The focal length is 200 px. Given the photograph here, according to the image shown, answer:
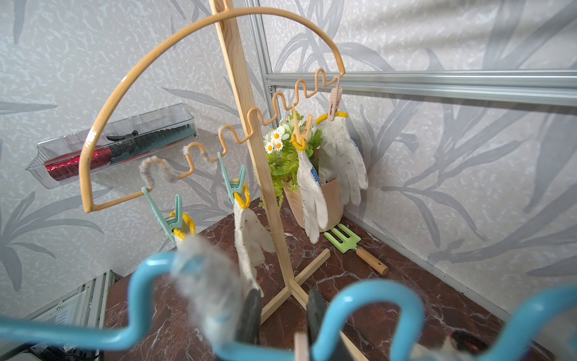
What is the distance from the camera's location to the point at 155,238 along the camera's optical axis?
73.0 centimetres

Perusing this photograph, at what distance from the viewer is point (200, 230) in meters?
0.813

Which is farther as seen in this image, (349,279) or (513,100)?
(349,279)

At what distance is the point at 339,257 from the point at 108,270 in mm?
757

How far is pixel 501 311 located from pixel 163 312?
0.753 meters

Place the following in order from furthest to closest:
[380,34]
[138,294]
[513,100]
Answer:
1. [380,34]
2. [513,100]
3. [138,294]

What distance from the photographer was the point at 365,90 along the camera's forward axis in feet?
1.356

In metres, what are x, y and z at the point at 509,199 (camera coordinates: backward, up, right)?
(-0.332, -0.027, 0.373)

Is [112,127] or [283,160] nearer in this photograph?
[283,160]

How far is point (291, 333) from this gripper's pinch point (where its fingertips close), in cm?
42.0

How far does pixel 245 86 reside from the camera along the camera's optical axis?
0.267 metres

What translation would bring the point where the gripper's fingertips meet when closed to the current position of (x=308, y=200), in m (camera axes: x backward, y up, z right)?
(-0.303, 0.016, 0.051)

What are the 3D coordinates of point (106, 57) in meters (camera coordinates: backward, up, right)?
(-0.505, 0.287, -0.437)

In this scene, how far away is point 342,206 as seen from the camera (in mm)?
591

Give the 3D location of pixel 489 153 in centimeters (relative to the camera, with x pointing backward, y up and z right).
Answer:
(-32.8, 4.2, 33.7)

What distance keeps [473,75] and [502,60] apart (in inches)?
1.49

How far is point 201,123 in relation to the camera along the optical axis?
0.680 metres

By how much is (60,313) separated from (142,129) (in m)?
0.556

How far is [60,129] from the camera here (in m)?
0.506

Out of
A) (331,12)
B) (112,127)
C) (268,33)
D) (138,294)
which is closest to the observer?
(138,294)

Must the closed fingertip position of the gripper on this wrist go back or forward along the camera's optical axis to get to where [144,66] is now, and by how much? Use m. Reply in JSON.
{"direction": "forward", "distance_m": 0.101}

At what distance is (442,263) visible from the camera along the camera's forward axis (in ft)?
1.563

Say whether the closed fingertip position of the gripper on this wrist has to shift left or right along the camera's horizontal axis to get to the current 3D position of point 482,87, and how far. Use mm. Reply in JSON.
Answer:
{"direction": "right", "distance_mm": 274}

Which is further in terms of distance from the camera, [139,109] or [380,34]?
[139,109]

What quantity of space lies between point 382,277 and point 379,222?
0.158 m

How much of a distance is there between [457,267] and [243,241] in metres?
0.481

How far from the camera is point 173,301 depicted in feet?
1.789
